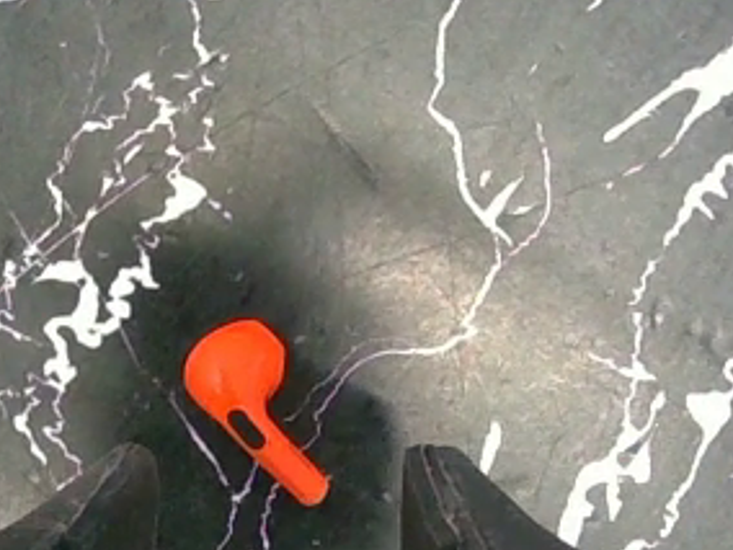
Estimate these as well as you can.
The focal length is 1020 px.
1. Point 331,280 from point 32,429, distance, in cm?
5.6 centimetres
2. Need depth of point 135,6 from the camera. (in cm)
16.6 centimetres
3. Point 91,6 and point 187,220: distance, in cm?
3.7 centimetres
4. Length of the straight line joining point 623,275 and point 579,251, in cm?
0.9 centimetres
